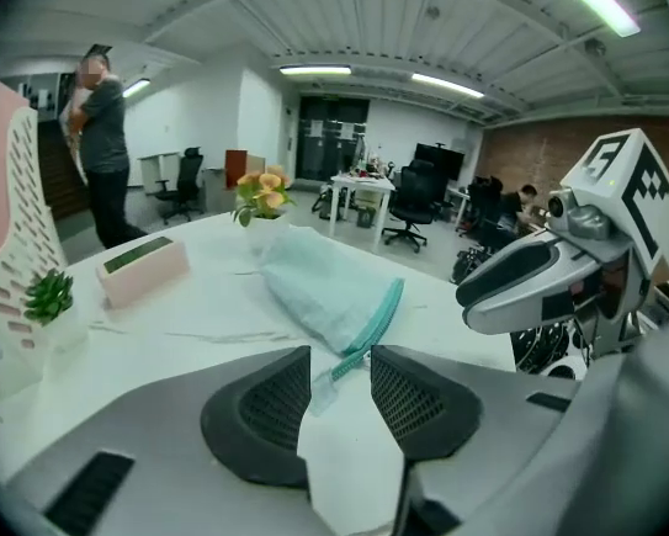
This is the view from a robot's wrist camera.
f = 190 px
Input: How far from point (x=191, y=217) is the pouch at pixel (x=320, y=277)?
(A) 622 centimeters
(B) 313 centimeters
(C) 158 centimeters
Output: B
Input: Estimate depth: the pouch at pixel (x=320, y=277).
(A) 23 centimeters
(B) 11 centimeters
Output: A
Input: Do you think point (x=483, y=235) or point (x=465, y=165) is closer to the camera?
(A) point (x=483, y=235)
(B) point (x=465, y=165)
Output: A
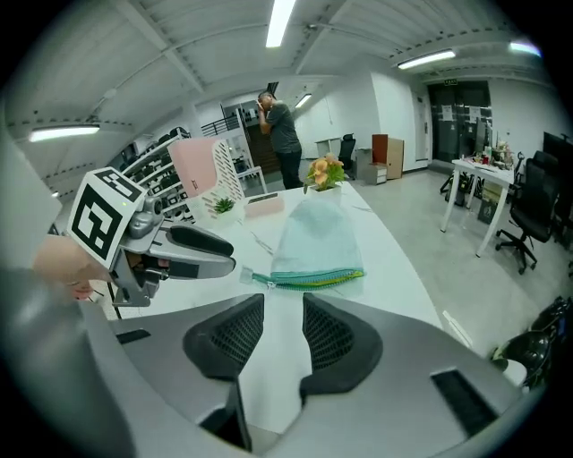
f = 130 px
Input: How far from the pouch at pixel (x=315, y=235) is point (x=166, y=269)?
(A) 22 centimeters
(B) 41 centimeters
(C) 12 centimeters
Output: A
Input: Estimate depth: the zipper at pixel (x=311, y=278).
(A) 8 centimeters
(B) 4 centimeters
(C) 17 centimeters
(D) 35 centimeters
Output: C
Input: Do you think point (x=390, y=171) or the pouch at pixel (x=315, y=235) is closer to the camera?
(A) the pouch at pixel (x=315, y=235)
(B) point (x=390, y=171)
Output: A
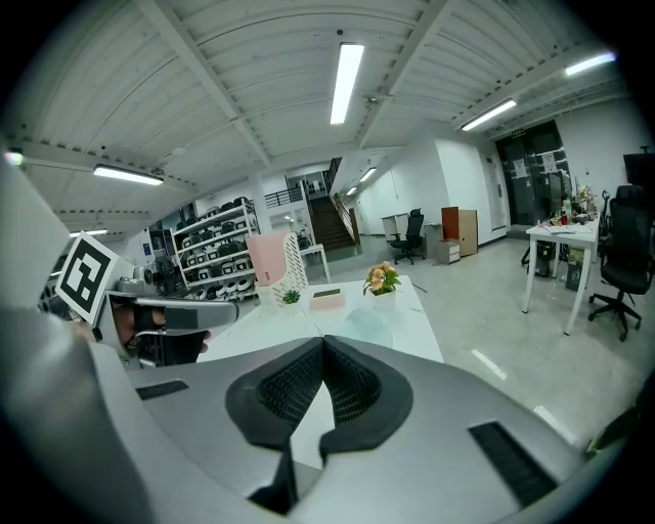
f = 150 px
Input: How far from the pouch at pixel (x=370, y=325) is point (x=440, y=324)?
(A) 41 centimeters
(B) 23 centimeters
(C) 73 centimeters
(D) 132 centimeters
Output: D
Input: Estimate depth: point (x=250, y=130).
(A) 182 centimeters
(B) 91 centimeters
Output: A
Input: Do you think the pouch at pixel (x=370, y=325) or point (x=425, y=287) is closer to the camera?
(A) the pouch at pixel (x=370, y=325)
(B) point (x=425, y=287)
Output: A
